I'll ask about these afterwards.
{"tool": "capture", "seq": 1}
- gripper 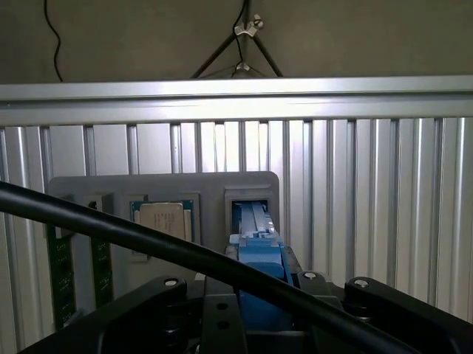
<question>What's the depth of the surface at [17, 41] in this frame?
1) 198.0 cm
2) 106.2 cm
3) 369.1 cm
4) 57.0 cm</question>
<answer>2</answer>
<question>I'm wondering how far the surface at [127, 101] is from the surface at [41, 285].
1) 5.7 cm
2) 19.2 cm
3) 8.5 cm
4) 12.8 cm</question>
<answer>2</answer>
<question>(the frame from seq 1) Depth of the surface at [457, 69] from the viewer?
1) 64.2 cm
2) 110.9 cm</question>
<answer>2</answer>
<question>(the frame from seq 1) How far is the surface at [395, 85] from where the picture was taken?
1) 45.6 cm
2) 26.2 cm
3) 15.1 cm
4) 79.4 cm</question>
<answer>2</answer>
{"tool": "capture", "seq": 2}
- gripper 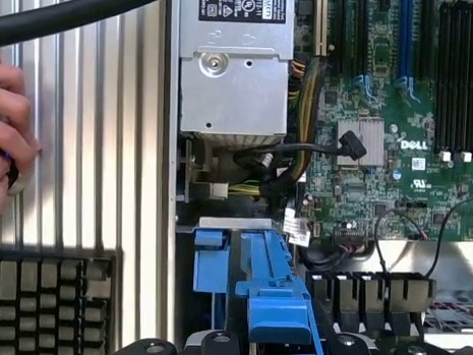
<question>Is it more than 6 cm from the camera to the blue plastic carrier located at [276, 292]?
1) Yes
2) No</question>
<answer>1</answer>
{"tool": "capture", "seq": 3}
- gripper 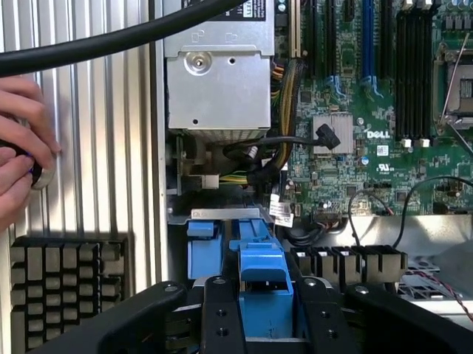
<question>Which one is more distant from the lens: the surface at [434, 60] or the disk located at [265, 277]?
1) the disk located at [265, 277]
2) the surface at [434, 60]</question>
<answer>2</answer>
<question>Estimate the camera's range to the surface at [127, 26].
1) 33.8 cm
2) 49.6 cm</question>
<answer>1</answer>
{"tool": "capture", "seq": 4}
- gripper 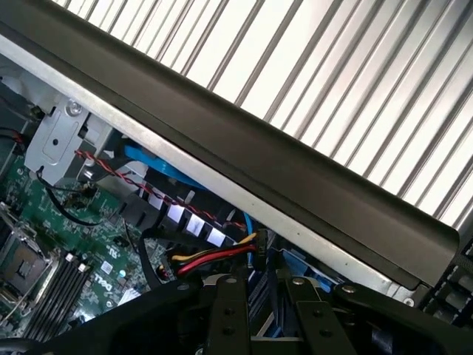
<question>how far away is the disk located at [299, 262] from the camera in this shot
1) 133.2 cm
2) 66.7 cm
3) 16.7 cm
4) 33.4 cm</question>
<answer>3</answer>
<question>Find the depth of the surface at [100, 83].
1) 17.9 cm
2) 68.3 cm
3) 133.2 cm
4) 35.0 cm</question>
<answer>1</answer>
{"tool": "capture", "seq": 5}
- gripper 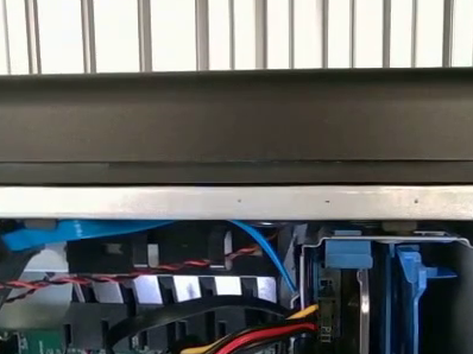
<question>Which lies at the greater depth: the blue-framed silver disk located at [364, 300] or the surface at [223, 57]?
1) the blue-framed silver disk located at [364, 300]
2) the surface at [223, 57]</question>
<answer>2</answer>
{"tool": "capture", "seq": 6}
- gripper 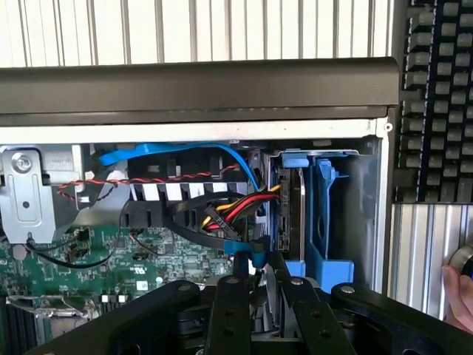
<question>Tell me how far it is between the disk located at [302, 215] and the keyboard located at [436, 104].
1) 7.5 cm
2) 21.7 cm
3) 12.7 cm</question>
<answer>2</answer>
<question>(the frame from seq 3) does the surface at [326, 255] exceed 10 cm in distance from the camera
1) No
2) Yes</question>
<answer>2</answer>
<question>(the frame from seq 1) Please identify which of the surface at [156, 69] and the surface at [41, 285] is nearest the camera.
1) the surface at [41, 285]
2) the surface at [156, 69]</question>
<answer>1</answer>
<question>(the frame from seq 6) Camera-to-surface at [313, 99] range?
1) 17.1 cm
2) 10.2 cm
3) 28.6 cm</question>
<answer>1</answer>
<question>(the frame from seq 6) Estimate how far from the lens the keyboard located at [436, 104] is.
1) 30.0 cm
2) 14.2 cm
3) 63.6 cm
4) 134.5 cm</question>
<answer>1</answer>
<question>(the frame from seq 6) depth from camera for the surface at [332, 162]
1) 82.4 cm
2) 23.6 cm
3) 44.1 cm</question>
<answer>2</answer>
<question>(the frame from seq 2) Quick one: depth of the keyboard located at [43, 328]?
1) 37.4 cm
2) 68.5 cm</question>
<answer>1</answer>
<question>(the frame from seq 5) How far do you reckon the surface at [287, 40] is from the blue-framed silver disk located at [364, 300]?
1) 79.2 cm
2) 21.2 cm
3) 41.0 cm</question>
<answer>2</answer>
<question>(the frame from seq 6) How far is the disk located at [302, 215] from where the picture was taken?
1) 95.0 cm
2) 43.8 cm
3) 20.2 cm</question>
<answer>3</answer>
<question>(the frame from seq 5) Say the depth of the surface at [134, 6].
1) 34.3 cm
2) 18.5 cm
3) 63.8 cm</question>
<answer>1</answer>
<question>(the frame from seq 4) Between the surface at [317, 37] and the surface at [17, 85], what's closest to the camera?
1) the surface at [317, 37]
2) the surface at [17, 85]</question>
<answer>2</answer>
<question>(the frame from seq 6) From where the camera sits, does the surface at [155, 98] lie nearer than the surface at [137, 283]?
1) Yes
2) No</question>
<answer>1</answer>
